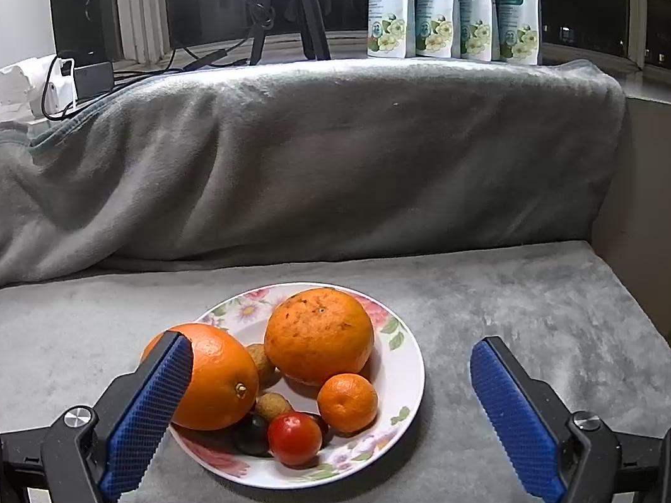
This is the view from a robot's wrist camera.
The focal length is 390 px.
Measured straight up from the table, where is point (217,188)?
9.2cm

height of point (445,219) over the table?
3.7cm

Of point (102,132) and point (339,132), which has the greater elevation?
Point (102,132)

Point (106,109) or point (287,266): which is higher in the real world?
Point (106,109)

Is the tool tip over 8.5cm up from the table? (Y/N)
Y

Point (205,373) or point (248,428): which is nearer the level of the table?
Point (248,428)

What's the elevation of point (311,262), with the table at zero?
0.0cm

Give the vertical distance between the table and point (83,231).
5.7cm

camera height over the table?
22.7cm

